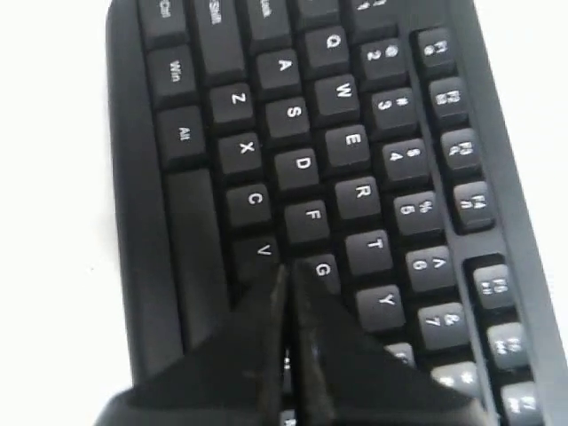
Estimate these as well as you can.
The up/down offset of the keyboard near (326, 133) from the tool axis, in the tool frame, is 0.040 meters up.
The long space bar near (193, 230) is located 0.052 meters from the end effector's fingertips.
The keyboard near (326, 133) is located 0.068 meters from the end effector's fingertips.
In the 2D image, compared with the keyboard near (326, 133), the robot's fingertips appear lower.
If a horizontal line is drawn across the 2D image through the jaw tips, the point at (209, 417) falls below it.
